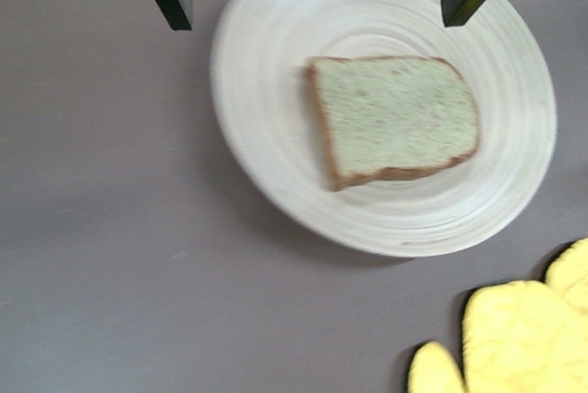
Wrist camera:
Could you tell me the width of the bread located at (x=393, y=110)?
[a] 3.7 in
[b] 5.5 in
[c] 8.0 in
b

